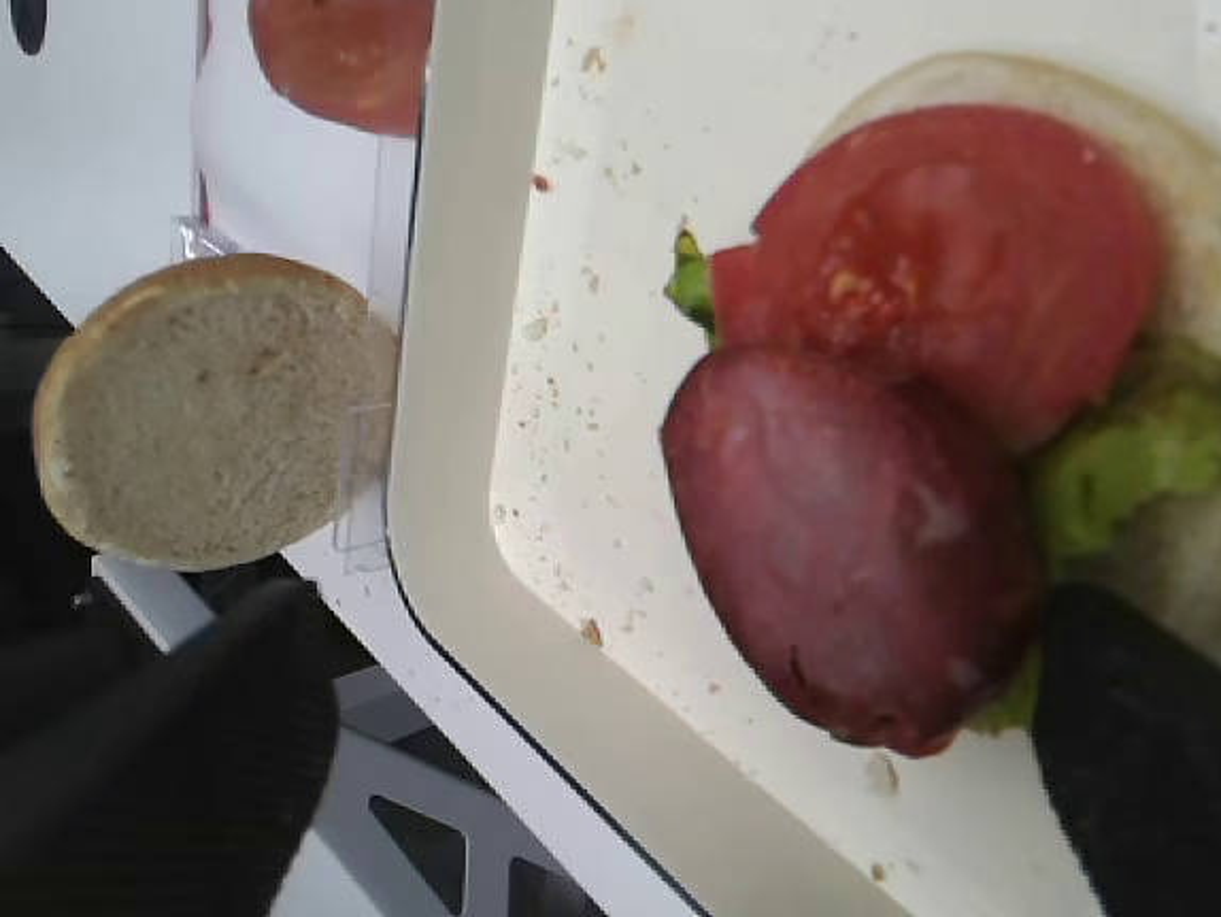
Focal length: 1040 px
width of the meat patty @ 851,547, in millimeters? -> 58 millimeters
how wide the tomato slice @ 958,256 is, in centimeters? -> 3.4 centimeters
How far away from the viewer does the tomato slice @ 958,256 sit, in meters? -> 0.130 meters
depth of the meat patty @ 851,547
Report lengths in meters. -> 0.130 meters
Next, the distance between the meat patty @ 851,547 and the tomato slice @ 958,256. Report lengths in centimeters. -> 3.9 centimeters
